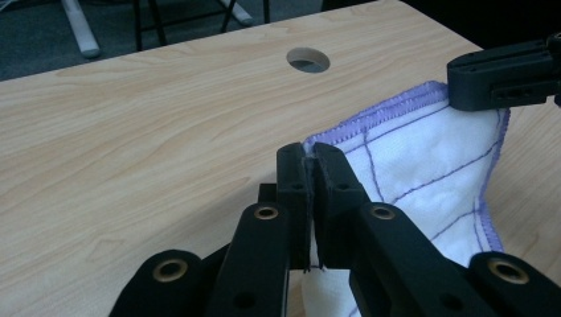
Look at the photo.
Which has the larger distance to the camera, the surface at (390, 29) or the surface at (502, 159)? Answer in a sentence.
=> Of the pair the surface at (390, 29) and the surface at (502, 159), the one farther out is the surface at (390, 29).
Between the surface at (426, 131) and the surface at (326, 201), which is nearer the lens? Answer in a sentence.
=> Of the surface at (426, 131) and the surface at (326, 201), the one nearer the lens is the surface at (326, 201).
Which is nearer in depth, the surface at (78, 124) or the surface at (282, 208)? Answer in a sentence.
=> Looking at the surface at (78, 124) and the surface at (282, 208), what sits nearer the lens is the surface at (282, 208).
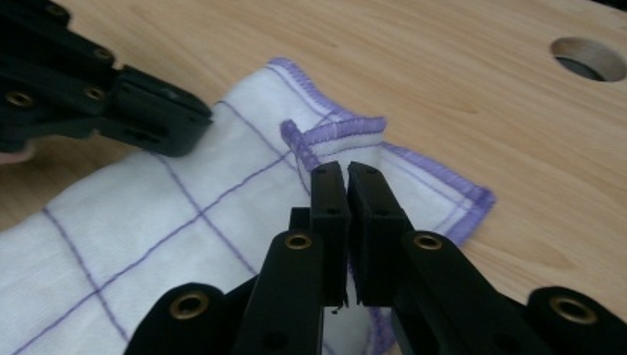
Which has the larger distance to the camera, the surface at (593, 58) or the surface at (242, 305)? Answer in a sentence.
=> Of the pair the surface at (593, 58) and the surface at (242, 305), the one farther out is the surface at (593, 58).
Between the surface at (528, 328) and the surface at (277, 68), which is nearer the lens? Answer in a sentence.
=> Of the surface at (528, 328) and the surface at (277, 68), the one nearer the lens is the surface at (528, 328).
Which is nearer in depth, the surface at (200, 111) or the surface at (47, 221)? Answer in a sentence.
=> Looking at the surface at (200, 111) and the surface at (47, 221), what sits nearer the lens is the surface at (47, 221).
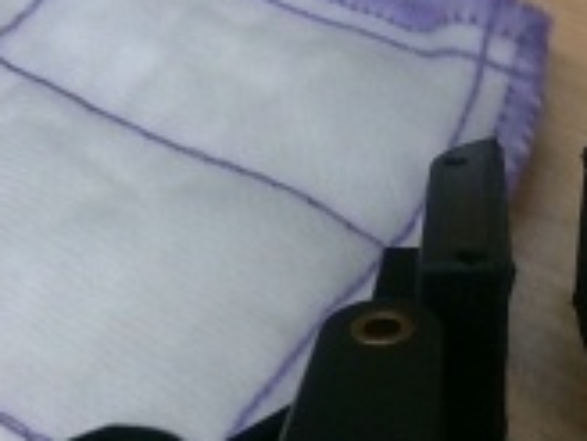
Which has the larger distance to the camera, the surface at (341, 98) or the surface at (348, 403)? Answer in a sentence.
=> Of the pair the surface at (341, 98) and the surface at (348, 403), the one farther out is the surface at (341, 98).
